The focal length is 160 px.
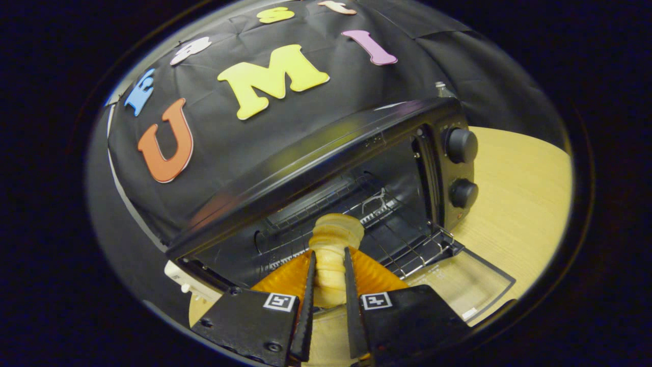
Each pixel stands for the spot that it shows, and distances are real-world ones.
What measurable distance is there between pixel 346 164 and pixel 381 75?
0.679 metres

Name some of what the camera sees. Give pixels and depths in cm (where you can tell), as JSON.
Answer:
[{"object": "food", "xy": [333, 244]}, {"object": "wire rack", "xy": [386, 229]}, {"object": "wooden table", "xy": [525, 193]}, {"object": "glass door", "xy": [458, 282]}, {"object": "toaster oven", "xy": [326, 168], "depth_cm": 10.0}]

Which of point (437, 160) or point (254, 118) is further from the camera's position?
point (254, 118)

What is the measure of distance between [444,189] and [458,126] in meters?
0.074

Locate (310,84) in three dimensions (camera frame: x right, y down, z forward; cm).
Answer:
(-7.0, -40.2, 46.1)

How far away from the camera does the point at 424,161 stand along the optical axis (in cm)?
12.2

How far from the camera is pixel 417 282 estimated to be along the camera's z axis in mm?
131

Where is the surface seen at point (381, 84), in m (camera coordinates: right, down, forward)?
(0.207, -0.470, 0.518)

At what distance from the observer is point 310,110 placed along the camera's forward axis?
0.487m

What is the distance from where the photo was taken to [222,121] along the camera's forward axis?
0.410 meters

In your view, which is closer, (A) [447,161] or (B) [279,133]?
(A) [447,161]

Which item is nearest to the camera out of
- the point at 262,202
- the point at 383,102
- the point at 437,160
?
the point at 262,202

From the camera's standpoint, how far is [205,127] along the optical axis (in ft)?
1.282

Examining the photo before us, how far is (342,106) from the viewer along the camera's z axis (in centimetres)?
51.0

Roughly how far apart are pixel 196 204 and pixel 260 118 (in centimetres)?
41.0

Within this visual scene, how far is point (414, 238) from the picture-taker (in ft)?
0.577

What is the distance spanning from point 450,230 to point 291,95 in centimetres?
58.3

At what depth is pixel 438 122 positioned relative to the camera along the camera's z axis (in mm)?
104
